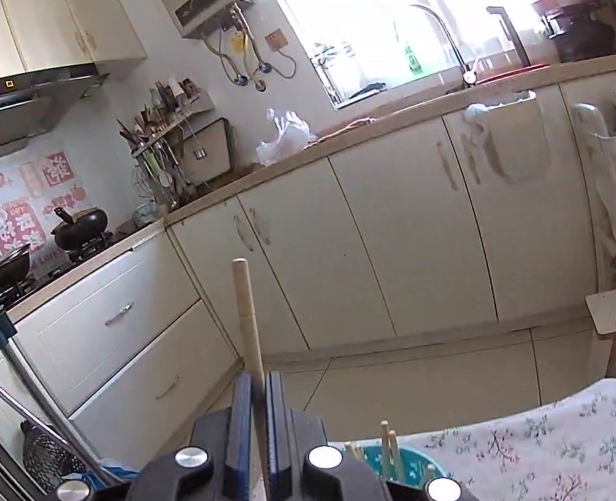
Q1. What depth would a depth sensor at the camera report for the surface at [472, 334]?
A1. Seen from the camera, the surface at [472, 334] lies at a depth of 119.3 centimetres.

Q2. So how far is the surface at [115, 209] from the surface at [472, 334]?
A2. Taking depth into account, the surface at [115, 209] and the surface at [472, 334] are 180.2 centimetres apart.

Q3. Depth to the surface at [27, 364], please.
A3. Looking through the camera, the surface at [27, 364] is about 84.3 centimetres away.

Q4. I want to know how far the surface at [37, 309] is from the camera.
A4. Measured from the camera, the surface at [37, 309] is 91.3 centimetres away.

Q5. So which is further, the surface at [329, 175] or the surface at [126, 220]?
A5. Looking at the surface at [329, 175] and the surface at [126, 220], the one further back is the surface at [126, 220].

